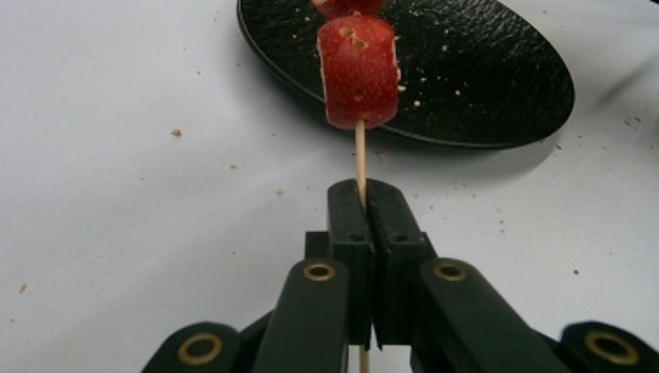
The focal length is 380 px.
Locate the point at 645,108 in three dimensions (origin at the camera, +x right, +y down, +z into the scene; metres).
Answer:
(0.229, -0.056, 0.278)

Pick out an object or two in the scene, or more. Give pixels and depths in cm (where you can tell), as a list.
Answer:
- black round plate [475, 77]: 23.8 cm
- thin wooden skewer [358, 152]

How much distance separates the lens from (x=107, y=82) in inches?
7.24

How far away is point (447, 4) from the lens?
29.0 centimetres

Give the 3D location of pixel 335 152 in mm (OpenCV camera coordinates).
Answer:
(3, -16, 185)

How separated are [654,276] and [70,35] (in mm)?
315

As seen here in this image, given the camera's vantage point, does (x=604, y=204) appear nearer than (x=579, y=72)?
Yes

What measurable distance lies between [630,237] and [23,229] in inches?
10.35

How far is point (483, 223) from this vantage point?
175mm

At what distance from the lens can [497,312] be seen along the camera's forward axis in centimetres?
6.0

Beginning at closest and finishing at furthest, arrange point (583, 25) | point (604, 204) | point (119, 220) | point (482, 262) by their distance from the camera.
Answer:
point (119, 220) < point (482, 262) < point (604, 204) < point (583, 25)

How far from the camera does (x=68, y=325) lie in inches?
4.48

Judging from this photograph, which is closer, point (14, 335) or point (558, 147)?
point (14, 335)

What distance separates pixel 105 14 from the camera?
0.219m

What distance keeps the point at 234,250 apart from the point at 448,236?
0.299ft

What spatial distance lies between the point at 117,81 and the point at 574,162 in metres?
0.251

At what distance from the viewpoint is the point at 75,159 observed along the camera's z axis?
15.2cm

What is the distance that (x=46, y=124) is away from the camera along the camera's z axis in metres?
0.160
